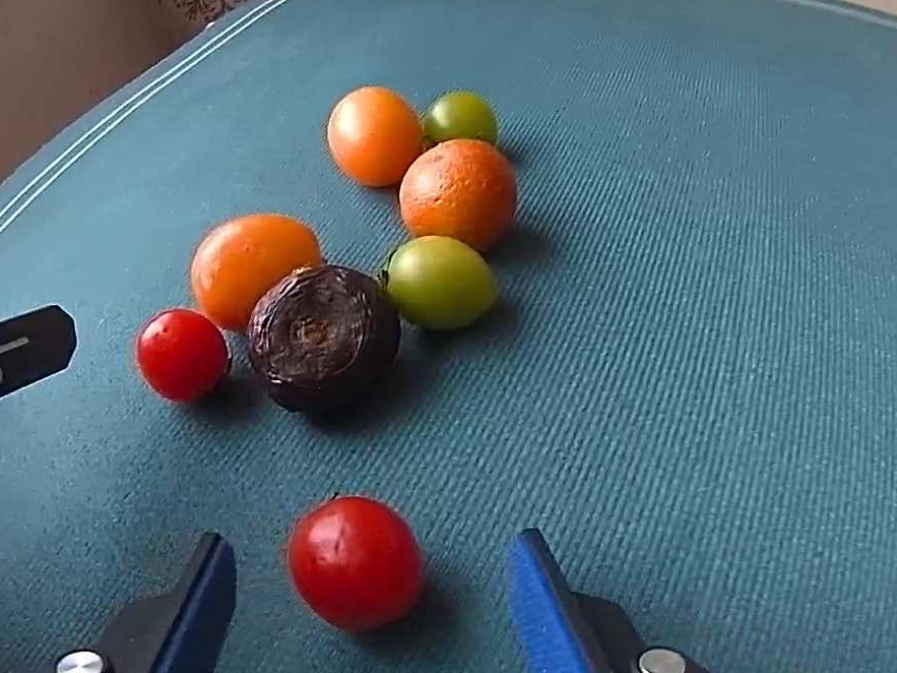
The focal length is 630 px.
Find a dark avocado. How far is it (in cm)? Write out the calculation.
Pixel: (324, 335)
Edges: (261, 380), (388, 298)
Size in the image = √((388 − 261)² + (380 − 298)²) = 151 px
True size ≈ 4.1 cm
Depth = focal length × true size / size in the image = 630 × 4.1 / 151 = 17.1 cm
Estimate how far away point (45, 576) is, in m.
0.156
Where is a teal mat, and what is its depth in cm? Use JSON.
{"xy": [784, 344], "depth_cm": 15.4}
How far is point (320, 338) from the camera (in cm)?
16.4
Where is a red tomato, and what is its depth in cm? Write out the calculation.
Pixel: (355, 562)
Edges: (324, 501), (386, 626)
Size in the image = √((386 − 324)² + (626 − 501)²) = 140 px
True size ≈ 2.9 cm
Depth = focal length × true size / size in the image = 630 × 2.9 / 140 = 13.1 cm
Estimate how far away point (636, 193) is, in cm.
21.1
